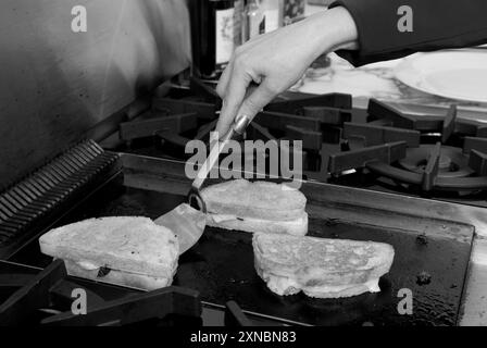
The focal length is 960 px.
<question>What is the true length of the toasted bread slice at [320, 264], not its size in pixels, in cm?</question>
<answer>12.2 centimetres</answer>
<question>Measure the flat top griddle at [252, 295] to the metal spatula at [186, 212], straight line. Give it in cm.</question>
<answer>13.6 centimetres</answer>
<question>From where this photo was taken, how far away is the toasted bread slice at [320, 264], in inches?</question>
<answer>34.6 inches</answer>
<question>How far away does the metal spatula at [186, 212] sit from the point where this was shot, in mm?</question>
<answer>964 millimetres</answer>
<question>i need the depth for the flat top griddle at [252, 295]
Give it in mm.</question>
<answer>870 millimetres</answer>
